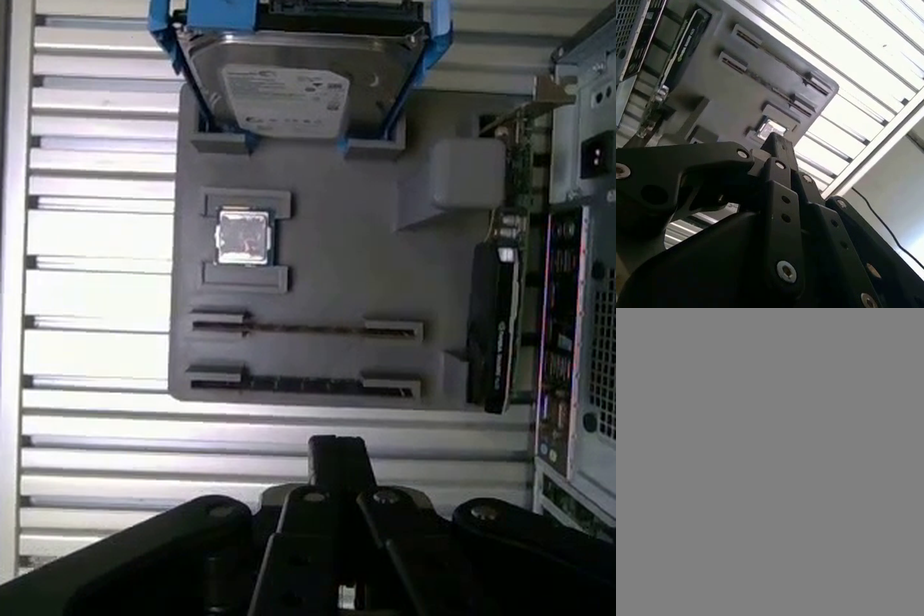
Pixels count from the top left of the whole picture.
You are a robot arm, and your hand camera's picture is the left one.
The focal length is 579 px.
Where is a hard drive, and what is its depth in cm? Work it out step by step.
Pixel: (294, 82)
Edge pixels: (167, 53), (424, 71)
Size in pixels = sqrt((424 - 167)^2 + (71 - 53)^2) = 258 px
Actual size ≈ 11.0 cm
Depth = focal length * actual size / size in pixels = 579 * 11.0 / 258 = 24.7 cm
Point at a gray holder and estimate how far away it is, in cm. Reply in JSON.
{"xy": [326, 286], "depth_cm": 36.9}
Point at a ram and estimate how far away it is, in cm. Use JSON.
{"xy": [303, 384], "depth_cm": 36.9}
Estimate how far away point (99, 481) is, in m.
0.38
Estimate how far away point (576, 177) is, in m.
0.36
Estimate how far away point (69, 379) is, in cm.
37.9
